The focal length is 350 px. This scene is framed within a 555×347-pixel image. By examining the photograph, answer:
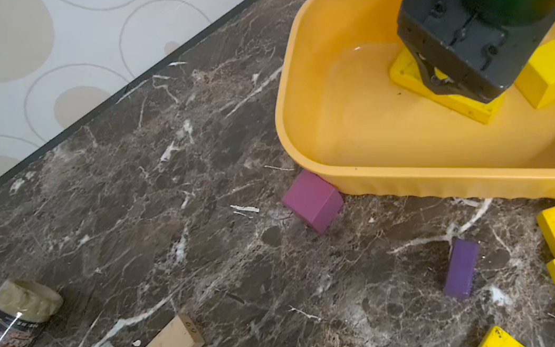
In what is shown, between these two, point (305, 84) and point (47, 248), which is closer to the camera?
point (305, 84)

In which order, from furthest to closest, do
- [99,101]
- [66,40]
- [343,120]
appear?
[99,101]
[66,40]
[343,120]

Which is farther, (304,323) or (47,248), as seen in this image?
(47,248)

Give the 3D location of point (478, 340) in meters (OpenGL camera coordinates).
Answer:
(0.127, -0.101, -0.205)

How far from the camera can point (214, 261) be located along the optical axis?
11.75 inches

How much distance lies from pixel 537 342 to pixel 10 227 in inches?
17.61

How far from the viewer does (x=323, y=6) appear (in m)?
0.29

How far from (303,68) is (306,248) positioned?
132mm

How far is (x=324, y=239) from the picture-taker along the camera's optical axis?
271 millimetres

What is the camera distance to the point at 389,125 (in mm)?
283

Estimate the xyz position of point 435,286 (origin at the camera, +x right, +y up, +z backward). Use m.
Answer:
(0.108, -0.073, -0.227)

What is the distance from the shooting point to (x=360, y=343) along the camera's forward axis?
0.23 meters

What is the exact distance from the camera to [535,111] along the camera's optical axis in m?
0.24

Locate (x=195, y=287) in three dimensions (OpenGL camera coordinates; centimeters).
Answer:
(-5.9, -8.2, -29.6)

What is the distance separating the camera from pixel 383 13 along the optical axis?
0.950 feet

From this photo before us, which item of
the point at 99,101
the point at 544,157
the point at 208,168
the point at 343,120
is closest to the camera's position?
the point at 544,157

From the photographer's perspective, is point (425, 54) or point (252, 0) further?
point (252, 0)

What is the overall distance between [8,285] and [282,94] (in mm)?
238

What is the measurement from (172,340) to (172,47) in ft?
1.00

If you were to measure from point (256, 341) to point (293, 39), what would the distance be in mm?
208

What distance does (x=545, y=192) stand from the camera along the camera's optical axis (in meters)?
0.20

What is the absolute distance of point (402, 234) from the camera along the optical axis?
0.817 feet

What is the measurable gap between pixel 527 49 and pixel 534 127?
0.12 meters
